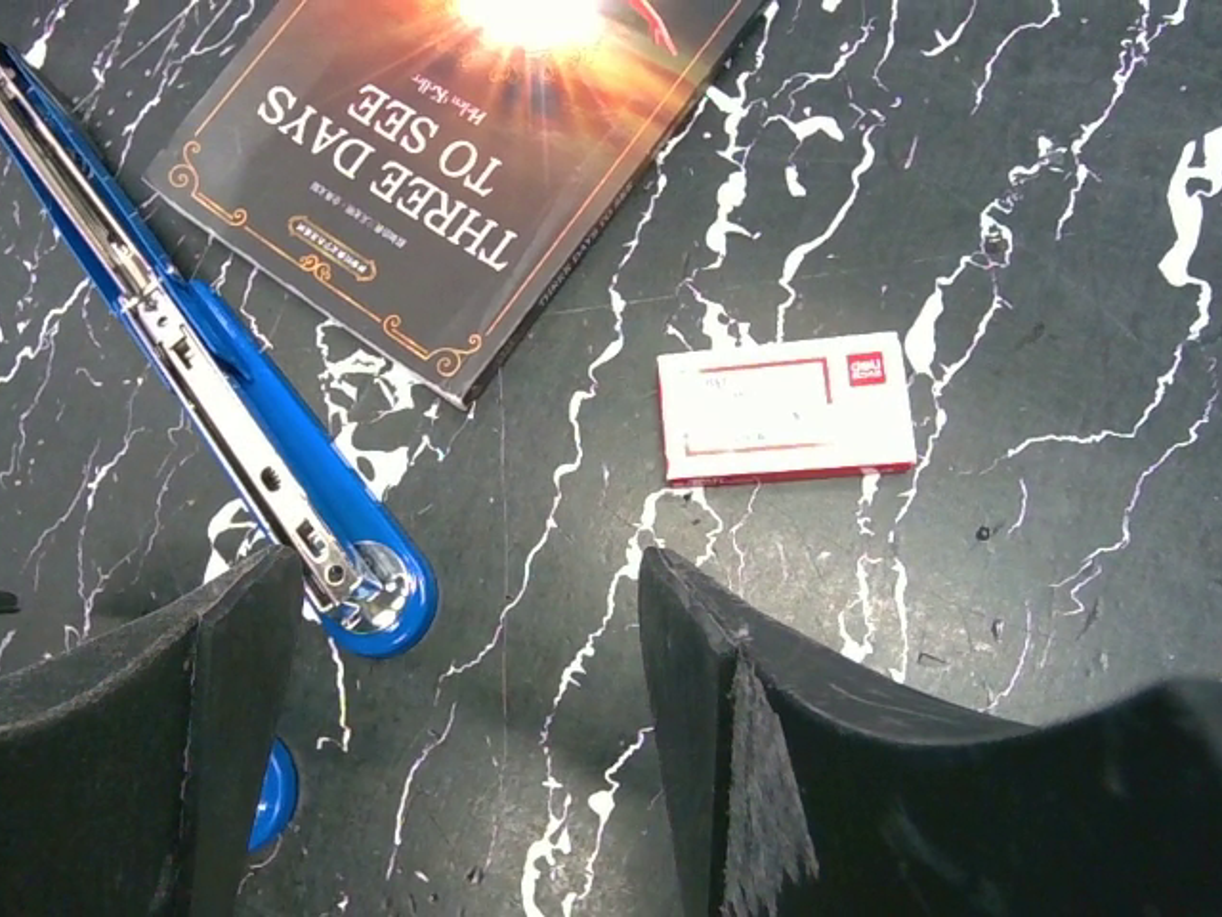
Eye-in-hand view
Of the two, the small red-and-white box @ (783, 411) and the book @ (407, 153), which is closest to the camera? small red-and-white box
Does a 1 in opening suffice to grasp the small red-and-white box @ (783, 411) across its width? no
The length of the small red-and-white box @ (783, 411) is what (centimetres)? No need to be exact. 7
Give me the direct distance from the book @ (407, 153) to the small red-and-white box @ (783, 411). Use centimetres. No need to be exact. 15
